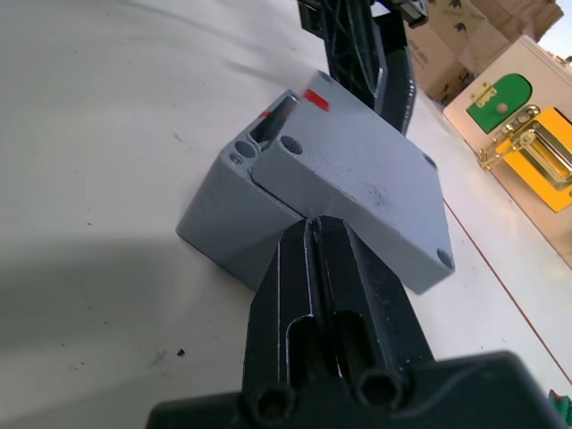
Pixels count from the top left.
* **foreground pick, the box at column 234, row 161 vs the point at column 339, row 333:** The point at column 339, row 333
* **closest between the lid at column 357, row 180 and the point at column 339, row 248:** The point at column 339, row 248
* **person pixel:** No person in view
